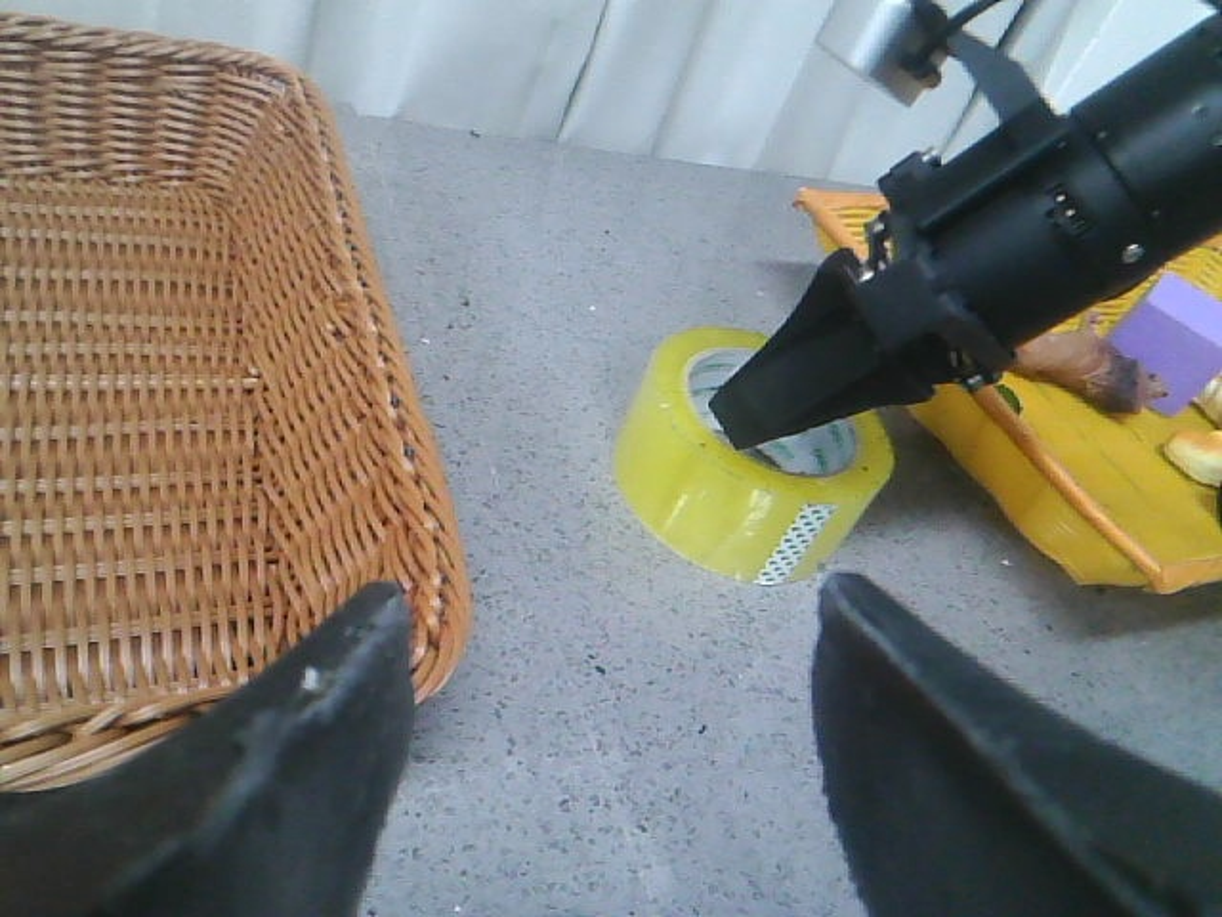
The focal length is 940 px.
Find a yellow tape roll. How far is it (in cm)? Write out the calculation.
Pixel: (749, 520)
Endpoints: (639, 387), (847, 533)
Size in pixels = √((847 − 639)² + (533 − 387)²) = 254 px
Physical size ≈ 10.3 cm
Depth = focal length × physical size ÷ size in pixels = 940 × 10.3 ÷ 254 = 38.1 cm
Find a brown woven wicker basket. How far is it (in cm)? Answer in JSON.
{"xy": [218, 457], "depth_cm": 32.0}
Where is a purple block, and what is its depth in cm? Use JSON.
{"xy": [1169, 333], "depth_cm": 58.0}
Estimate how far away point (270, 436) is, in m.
0.327
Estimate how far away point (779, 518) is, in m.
0.361
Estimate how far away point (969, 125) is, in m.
0.767
